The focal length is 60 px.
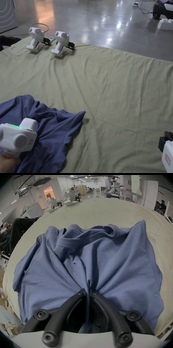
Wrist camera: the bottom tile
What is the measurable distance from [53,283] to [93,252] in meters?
0.10

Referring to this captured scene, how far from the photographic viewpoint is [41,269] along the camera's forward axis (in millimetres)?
138

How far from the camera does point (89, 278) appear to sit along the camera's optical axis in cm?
10.4

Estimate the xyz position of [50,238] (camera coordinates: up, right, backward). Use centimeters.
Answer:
(6.4, -10.0, -15.3)

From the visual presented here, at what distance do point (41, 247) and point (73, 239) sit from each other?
111 millimetres

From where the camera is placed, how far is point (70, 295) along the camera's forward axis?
0.10m

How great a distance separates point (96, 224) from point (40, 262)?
0.21 metres

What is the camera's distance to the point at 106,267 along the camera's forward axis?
0.11 metres

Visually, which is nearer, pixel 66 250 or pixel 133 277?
pixel 133 277

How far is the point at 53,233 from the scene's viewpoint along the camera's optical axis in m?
0.16

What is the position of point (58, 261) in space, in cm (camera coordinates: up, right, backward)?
(0.1, -6.2, -13.4)

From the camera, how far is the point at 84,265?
0.398 ft

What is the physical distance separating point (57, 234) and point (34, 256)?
11.3 centimetres

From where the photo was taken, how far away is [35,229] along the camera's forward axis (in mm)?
307

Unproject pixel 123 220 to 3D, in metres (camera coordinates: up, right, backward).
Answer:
(0.162, 0.142, -0.190)

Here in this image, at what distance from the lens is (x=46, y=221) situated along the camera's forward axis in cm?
32.2

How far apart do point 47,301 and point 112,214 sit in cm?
38.1

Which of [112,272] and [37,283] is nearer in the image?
[112,272]

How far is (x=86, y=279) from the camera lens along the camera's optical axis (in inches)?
4.17

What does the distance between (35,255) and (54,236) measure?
3.82 inches
